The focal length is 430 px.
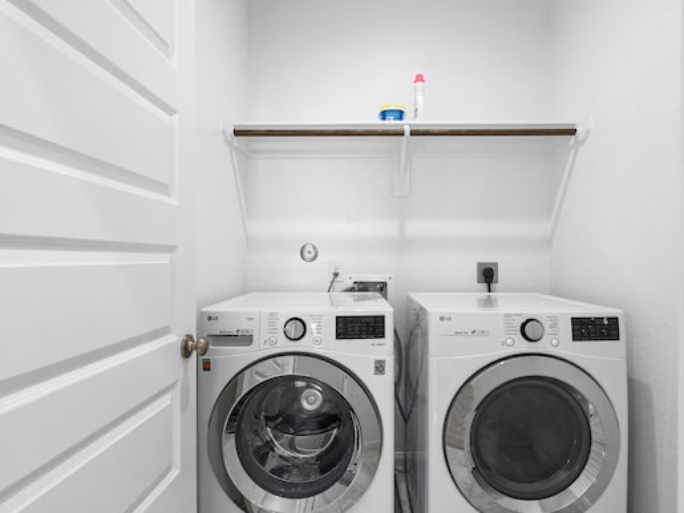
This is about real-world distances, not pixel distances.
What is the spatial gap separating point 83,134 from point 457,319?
1142mm

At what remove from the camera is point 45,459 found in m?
0.73

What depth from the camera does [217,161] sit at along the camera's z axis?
183 centimetres

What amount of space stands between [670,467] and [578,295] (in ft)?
2.54

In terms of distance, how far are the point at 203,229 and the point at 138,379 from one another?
0.79 metres

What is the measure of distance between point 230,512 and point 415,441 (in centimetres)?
75

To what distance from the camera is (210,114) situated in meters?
1.76

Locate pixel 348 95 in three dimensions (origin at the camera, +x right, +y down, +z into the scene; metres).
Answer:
(0.04, -0.85, 2.29)

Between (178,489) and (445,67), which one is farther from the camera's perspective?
(445,67)

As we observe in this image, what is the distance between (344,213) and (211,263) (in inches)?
30.2

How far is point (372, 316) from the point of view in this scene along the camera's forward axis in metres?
1.47

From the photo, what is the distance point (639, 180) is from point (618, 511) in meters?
1.11

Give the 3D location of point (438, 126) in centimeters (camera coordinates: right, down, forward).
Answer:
(46, -61, 201)

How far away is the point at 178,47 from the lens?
3.95 ft

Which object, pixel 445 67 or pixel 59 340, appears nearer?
pixel 59 340

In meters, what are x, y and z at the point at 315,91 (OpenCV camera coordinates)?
(-0.13, -0.86, 2.29)

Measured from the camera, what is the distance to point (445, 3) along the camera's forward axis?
2258 millimetres

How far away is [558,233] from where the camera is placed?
2.11 m

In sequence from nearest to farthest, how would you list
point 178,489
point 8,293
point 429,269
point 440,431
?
point 8,293 → point 178,489 → point 440,431 → point 429,269

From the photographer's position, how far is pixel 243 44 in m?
2.22

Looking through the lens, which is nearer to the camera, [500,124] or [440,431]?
[440,431]

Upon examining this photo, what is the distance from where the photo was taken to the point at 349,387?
4.65ft

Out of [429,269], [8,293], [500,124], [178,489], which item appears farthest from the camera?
[429,269]
